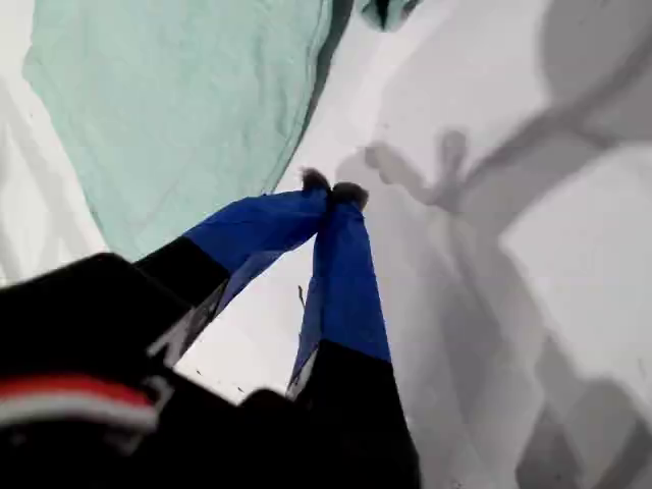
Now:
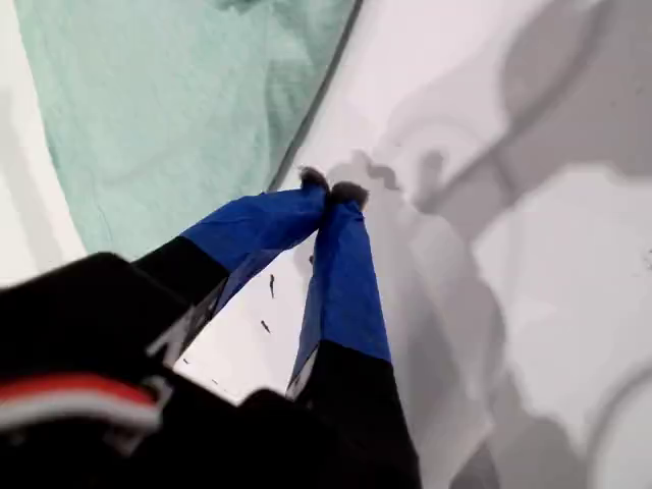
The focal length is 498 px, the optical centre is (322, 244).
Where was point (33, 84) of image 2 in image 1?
[69, 164]
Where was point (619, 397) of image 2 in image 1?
out of view
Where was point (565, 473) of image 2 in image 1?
[633, 432]
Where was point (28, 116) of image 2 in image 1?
[70, 195]
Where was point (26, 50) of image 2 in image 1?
[59, 136]
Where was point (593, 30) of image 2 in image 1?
out of view
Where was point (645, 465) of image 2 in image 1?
out of view
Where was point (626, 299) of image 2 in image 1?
out of view
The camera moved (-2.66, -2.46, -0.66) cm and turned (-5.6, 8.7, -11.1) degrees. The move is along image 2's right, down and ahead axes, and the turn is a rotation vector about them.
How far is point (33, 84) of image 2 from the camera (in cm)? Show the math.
In image 1: (69, 164)
Lens distortion: small
With the camera's turn undone = (69, 164) rotated by (5.6, -8.7, 11.1) degrees = (-15, 42)
Disparity in x = -15 - 33 = -48 px
Pixels from centre = -15 - 322 = -337 px
Depth = (focal length × move right - pixels from centre × move ahead) / disparity = (498 × (-2.66) - (-337) × (-0.66)) / (-48) = (-1324.68 - 222.42) / (-48) = -1547.1 / (-48) = 32.2 cm
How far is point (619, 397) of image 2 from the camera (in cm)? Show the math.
In image 1: out of view, so can't triangulate
Depth by eye ≈ 16.6 cm
